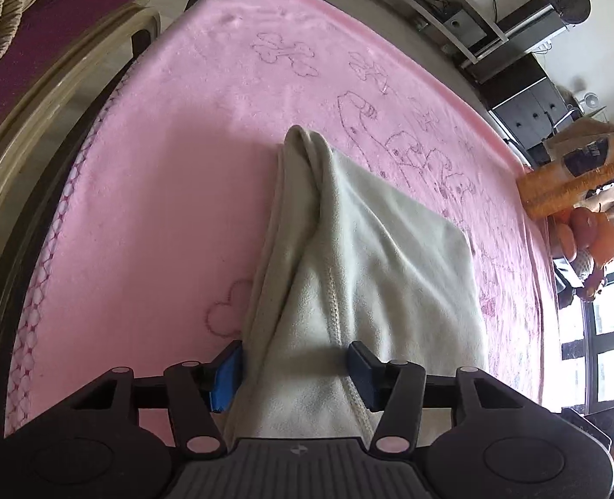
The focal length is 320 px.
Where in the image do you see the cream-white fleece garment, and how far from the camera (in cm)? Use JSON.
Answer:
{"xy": [366, 263], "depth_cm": 18.2}

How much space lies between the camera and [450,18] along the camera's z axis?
1601 millimetres

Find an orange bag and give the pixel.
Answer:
(576, 180)

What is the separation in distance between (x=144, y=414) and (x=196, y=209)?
4.22 inches

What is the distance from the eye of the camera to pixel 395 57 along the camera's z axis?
391 millimetres

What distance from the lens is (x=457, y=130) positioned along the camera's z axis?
1.355 feet

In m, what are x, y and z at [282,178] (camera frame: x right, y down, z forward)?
(-0.014, -0.041, 0.186)

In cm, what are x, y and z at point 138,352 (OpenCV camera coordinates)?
(-7.7, 4.6, 12.7)

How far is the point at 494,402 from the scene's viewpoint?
75mm

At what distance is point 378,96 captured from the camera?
31.6 centimetres

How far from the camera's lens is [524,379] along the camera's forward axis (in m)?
0.32

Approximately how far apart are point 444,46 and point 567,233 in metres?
2.08

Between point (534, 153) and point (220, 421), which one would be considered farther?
point (534, 153)

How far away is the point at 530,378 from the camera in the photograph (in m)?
0.33

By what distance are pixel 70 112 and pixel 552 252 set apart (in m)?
0.71

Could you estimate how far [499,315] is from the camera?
0.32m

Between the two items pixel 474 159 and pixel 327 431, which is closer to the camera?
pixel 327 431

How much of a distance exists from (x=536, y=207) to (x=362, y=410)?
0.54 meters

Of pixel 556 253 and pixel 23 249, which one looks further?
pixel 556 253
